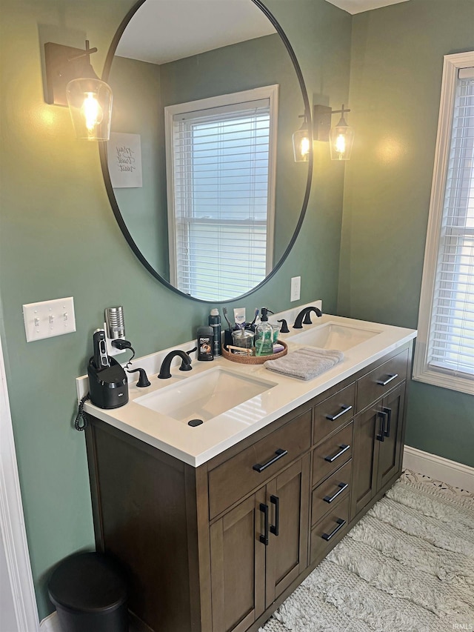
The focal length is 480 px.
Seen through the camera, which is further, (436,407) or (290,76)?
(436,407)

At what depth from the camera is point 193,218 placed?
1880mm

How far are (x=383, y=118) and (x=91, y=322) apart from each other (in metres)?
1.89

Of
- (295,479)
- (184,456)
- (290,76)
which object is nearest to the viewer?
(184,456)

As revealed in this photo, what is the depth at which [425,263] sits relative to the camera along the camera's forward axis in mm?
2545

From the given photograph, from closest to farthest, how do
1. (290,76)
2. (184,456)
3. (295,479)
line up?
(184,456), (295,479), (290,76)

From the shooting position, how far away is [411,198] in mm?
2533

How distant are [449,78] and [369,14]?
57cm

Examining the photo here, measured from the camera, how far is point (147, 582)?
1.59 m

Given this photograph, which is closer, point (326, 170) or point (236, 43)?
point (236, 43)

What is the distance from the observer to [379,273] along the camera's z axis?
2.73m

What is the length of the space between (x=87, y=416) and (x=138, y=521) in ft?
1.26

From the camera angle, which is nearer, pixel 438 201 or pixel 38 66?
pixel 38 66

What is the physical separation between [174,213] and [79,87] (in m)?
0.56

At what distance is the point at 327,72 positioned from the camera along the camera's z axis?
2471mm

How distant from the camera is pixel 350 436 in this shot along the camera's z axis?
205 centimetres

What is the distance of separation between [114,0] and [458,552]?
253cm

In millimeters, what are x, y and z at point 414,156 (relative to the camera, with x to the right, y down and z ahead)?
(912, -819, 2486)

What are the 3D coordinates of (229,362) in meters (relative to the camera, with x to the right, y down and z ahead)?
(-0.03, 0.19, 1.98)

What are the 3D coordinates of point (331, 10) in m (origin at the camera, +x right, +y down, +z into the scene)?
(0.47, -1.53, 2.42)

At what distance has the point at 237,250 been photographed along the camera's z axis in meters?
2.07

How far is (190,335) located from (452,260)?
4.72 feet

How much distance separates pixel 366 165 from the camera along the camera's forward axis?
2.66m
